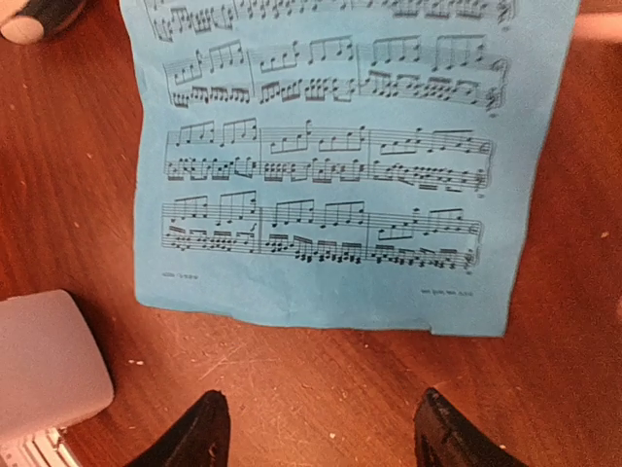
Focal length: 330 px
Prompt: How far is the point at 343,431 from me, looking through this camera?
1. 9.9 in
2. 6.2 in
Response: 2.

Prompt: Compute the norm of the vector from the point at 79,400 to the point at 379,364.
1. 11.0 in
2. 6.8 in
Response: 2.

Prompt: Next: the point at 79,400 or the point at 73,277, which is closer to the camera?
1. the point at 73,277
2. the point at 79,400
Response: 2.

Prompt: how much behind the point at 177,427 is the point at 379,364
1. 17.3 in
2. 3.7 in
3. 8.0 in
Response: 2.

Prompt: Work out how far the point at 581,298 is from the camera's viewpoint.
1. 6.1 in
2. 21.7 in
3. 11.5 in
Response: 1.

